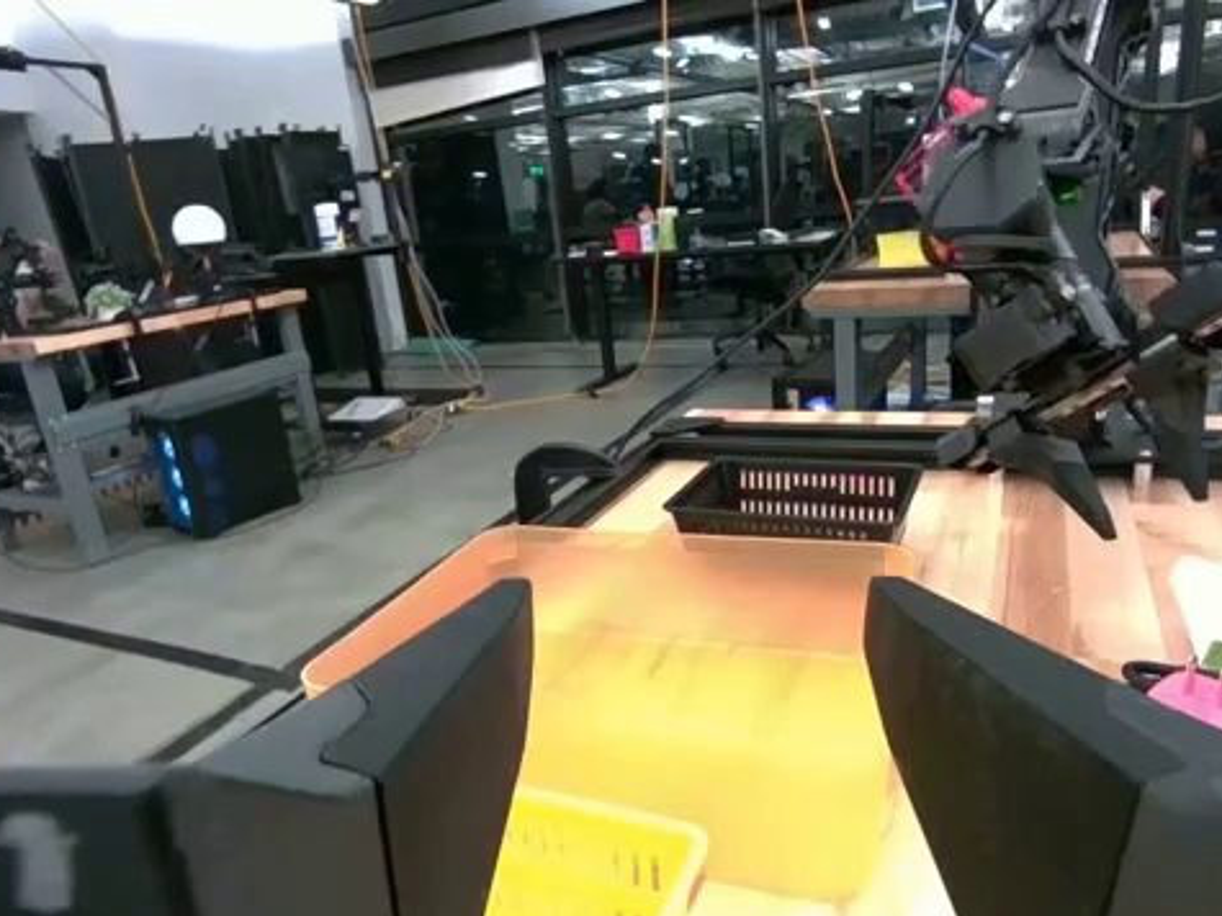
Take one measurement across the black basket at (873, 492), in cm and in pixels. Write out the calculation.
Real size ≈ 16.9 cm
Edge pixels: (681, 493), (907, 504)
Apparent size = sqrt((907 - 681)^2 + (504 - 493)^2) = 226 px
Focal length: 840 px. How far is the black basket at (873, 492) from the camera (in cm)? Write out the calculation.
Depth = focal length * real size / apparent size = 840 * 16.9 / 226 = 62.8 cm
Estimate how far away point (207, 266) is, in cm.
334.4
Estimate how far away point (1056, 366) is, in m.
0.472
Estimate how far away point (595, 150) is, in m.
4.876
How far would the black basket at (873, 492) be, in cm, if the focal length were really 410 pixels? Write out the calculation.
Depth = focal length * real size / apparent size = 410 * 16.9 / 226 = 30.7 cm
